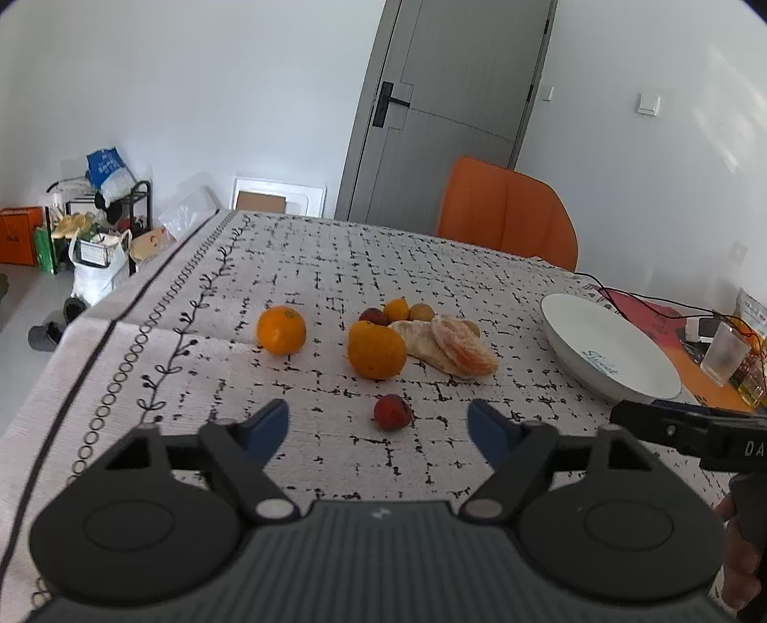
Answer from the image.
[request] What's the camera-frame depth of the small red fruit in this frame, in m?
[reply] 0.219 m
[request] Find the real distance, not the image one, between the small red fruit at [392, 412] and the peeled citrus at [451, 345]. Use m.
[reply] 0.089 m
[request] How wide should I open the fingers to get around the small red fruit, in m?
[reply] 0.024 m
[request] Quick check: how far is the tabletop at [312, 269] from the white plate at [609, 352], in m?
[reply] 0.385 m
